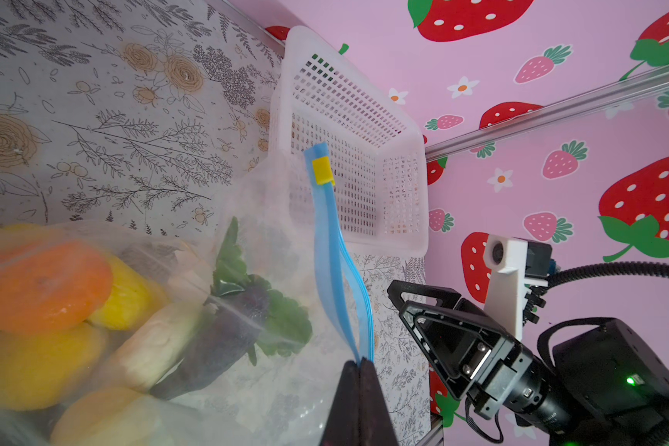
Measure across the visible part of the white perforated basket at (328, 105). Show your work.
Actual size ≈ 38.8 cm
Edges: (283, 59), (427, 245)
Size in pixels = √((427 − 283)² + (245 − 59)²) = 235 px
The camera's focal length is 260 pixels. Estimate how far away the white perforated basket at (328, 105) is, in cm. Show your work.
Distance from the camera = focal length × actual size ÷ size in pixels = 260 × 38.8 ÷ 235 = 42.9 cm
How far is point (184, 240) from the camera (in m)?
0.30
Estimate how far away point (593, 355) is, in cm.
21.3
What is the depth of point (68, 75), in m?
0.24
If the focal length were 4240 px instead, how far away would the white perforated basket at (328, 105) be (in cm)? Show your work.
Distance from the camera = focal length × actual size ÷ size in pixels = 4240 × 38.8 ÷ 235 = 700.1 cm
